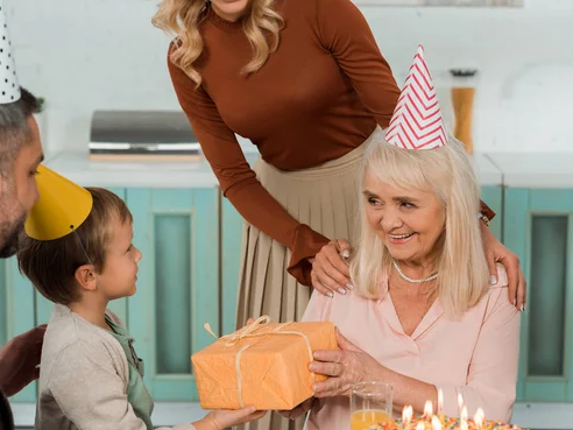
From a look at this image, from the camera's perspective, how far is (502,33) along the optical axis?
12.4 feet

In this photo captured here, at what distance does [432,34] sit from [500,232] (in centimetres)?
80

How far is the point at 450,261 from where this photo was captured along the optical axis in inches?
80.7

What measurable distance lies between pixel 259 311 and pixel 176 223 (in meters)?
0.93

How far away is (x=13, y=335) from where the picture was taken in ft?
11.5

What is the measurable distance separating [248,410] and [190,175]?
178cm

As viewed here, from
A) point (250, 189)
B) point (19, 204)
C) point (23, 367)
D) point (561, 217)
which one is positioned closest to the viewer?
point (19, 204)

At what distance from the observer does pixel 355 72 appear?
2272 millimetres

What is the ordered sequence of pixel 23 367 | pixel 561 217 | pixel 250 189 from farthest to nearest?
1. pixel 561 217
2. pixel 250 189
3. pixel 23 367

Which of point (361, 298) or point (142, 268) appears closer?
point (361, 298)

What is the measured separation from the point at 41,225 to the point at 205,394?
409mm

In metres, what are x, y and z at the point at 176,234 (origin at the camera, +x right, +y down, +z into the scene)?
(-0.37, 0.07, 3.50)

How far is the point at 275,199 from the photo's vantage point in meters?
2.53

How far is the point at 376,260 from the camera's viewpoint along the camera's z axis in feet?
7.02

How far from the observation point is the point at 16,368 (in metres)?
2.01

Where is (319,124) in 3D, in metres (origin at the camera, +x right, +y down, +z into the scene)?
(0.07, -0.21, 2.39)

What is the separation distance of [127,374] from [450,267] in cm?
65

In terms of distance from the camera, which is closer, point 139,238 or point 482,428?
point 482,428

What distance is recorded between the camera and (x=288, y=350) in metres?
1.71

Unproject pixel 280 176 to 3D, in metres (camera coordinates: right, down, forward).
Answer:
(-0.02, -0.09, 2.57)

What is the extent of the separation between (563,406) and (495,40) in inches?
51.0

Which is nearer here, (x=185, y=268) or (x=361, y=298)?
(x=361, y=298)

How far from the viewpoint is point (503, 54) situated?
12.4 feet
